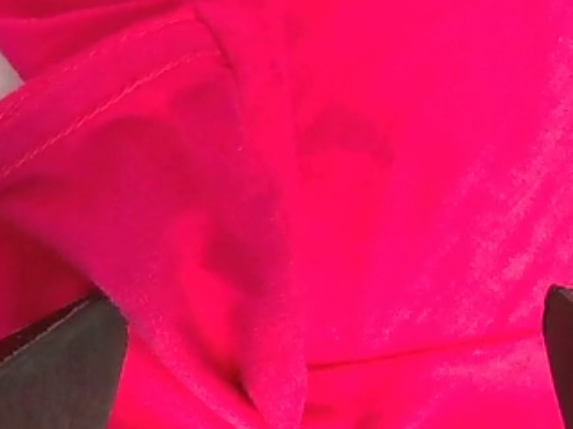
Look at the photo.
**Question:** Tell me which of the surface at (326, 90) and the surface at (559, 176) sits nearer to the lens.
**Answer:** The surface at (326, 90)

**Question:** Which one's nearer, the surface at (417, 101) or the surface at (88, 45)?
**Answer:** The surface at (88, 45)

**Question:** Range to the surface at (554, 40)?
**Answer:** 15.8 cm

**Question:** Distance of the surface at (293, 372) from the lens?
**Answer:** 16.5 cm

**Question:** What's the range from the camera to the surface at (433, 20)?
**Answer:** 14.9 cm

